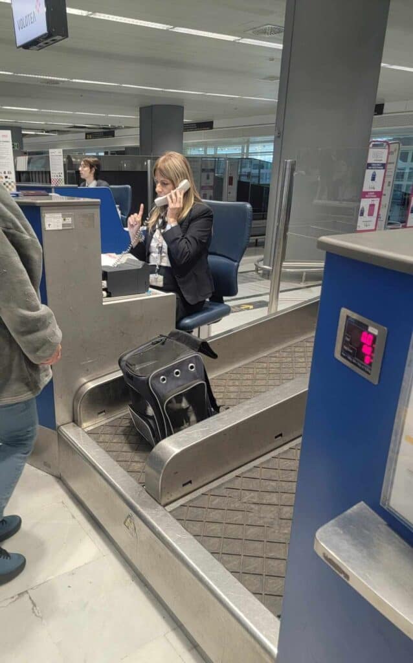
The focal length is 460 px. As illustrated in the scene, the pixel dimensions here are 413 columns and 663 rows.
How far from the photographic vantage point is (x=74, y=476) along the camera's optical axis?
6.44 feet

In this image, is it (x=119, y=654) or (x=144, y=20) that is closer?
(x=119, y=654)

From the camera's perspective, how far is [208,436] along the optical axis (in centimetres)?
167

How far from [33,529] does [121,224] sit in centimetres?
259

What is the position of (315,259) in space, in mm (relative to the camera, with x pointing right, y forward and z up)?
(1389, 5879, 911)

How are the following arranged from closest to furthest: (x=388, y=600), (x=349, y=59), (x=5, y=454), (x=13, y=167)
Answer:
(x=388, y=600)
(x=5, y=454)
(x=13, y=167)
(x=349, y=59)

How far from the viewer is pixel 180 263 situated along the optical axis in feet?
8.02

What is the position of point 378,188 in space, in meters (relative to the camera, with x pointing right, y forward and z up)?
(1.98, 5.33, 1.65)

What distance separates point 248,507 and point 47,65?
955 centimetres

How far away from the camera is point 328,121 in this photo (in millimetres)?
5402

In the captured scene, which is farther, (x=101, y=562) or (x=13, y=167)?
(x=13, y=167)

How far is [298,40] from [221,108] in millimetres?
9376

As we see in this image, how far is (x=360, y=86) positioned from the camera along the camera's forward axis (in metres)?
5.23

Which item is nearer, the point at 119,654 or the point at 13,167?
the point at 119,654

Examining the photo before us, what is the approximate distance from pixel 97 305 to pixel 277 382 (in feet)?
3.37

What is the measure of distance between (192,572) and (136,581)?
378 mm

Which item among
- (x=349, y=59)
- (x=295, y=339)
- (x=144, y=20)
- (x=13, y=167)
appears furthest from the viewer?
(x=144, y=20)

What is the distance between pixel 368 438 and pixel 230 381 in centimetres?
185

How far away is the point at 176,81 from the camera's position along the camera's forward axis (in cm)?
1002

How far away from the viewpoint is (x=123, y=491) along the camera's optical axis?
1624mm

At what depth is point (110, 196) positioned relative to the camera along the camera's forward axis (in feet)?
12.6

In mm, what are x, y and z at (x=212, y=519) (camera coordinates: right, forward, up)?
(21, 1572, -640)

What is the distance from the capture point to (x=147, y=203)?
295 inches
